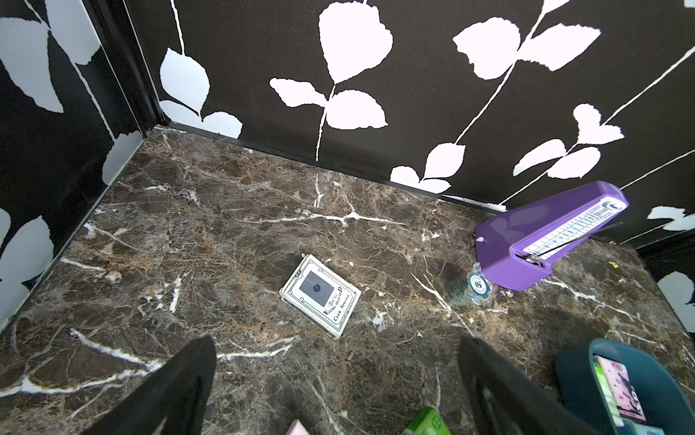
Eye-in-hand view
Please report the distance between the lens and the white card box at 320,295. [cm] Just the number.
32.3
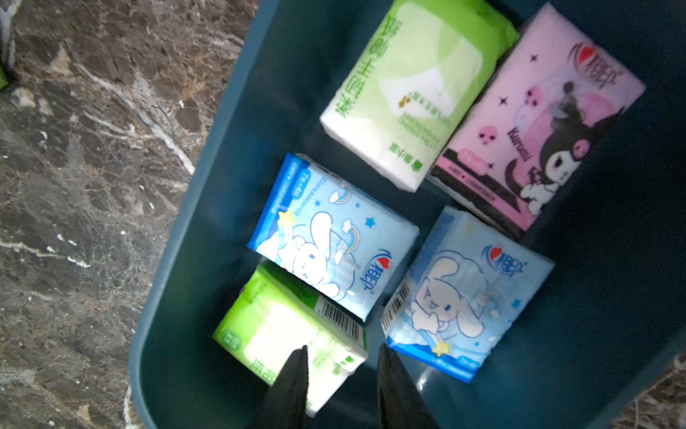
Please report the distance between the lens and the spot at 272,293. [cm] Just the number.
12.5
